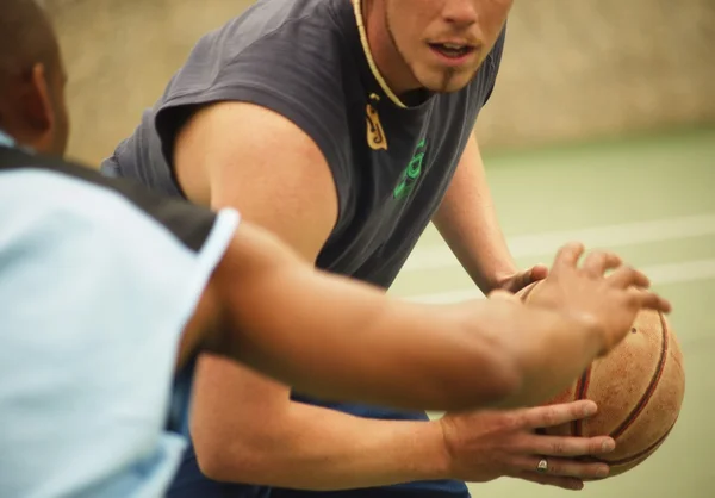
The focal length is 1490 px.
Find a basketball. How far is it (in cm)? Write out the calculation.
Pixel: (629, 392)
Endpoints: (613, 475), (646, 311)
Span in the image = sqrt((646 - 613)^2 + (475 - 311)^2) = 167 px
Physical span: about 20.0 cm
Distance = focal length * physical span / span in the image = 1490 * 20.0 / 167 = 178.4 cm
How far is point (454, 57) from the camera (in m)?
1.739
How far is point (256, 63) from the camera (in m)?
1.640
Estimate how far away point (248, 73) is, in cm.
162.7
